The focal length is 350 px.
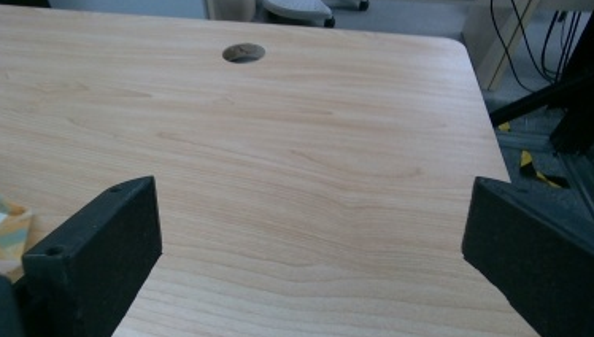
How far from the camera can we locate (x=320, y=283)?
194 millimetres

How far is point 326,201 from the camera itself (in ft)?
0.78

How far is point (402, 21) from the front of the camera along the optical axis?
1.81 meters

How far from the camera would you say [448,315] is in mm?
183

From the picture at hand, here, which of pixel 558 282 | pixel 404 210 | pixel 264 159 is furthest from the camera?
pixel 264 159

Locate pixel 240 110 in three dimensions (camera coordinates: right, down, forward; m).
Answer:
(-0.051, -0.053, 0.313)

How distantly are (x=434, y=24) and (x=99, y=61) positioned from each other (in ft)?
5.90

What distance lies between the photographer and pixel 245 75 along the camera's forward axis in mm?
357

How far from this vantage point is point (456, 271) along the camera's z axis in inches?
7.91

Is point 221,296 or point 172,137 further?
point 172,137

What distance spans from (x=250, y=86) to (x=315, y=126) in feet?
0.29

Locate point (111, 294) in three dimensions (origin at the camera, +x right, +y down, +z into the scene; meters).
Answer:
(-0.038, 0.026, 0.069)

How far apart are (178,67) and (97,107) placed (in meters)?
0.10

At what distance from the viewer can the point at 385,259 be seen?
20.5cm

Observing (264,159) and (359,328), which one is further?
(264,159)

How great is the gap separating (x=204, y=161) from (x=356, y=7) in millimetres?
1933

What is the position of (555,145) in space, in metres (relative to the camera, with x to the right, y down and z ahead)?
(0.868, -0.078, 1.192)

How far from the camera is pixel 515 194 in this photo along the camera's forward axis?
82 mm

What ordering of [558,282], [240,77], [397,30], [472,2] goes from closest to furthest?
[558,282], [240,77], [472,2], [397,30]

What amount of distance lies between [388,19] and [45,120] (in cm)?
184.2

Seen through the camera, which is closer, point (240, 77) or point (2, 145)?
point (2, 145)

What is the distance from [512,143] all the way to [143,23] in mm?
1229

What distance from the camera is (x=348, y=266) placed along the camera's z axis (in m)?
0.20
